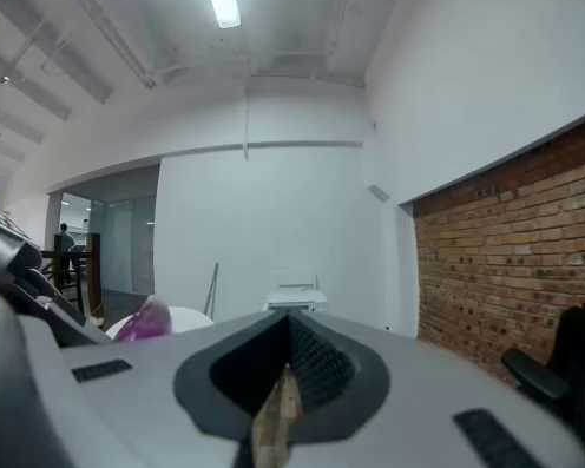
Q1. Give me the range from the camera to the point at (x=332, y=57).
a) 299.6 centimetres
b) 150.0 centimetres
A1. b) 150.0 centimetres

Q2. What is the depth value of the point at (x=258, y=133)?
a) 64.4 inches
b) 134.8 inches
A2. a) 64.4 inches

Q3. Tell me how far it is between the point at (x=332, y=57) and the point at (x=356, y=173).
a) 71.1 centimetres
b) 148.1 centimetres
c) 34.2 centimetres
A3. b) 148.1 centimetres

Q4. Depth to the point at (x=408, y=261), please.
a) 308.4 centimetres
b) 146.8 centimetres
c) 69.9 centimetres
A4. b) 146.8 centimetres

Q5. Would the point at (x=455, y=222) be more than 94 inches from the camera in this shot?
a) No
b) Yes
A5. a) No

